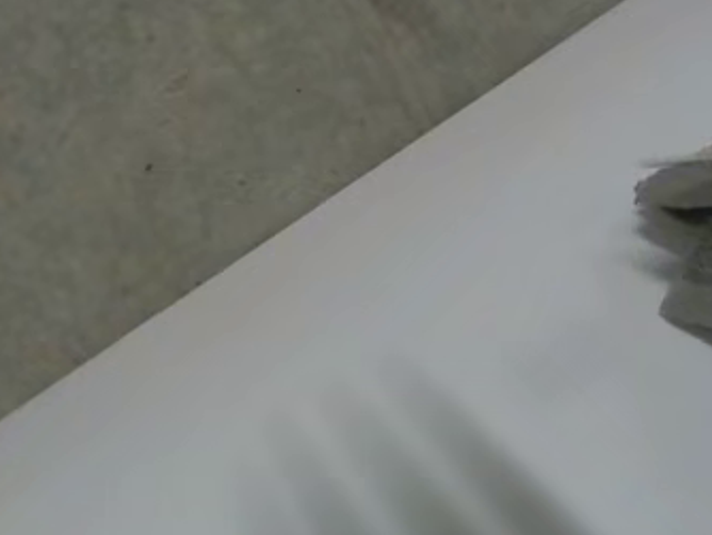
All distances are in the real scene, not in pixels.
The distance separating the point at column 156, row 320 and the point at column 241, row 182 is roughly 125 mm.
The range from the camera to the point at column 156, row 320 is 652 mm.
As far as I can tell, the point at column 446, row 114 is 702 mm from the camera.
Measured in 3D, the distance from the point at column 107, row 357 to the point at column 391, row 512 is 391 mm.
